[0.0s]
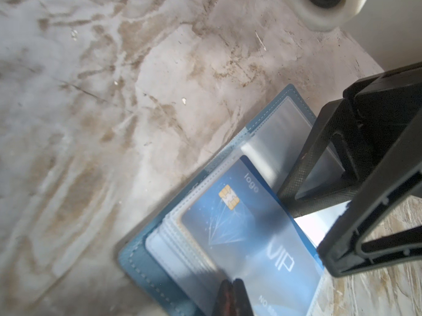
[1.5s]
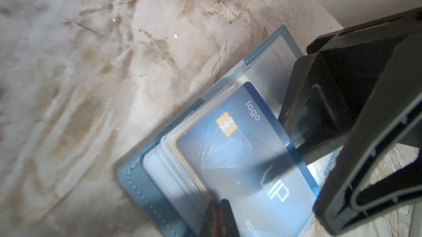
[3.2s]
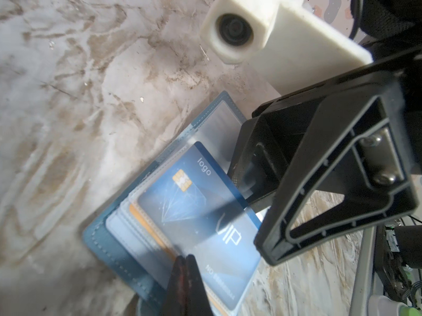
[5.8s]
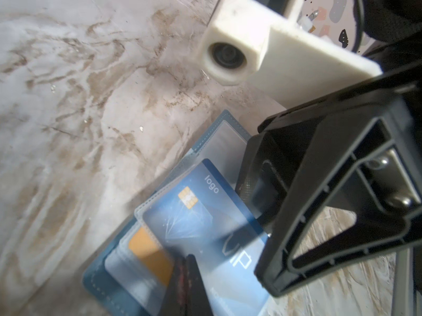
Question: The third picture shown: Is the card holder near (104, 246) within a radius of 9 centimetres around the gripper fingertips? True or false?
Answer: true

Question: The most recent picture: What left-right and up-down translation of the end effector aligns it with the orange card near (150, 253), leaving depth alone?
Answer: left 1.7 centimetres and up 1.0 centimetres

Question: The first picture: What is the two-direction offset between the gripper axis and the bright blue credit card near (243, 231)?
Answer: right 0.6 centimetres and up 1.5 centimetres

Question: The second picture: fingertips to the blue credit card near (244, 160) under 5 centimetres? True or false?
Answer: true

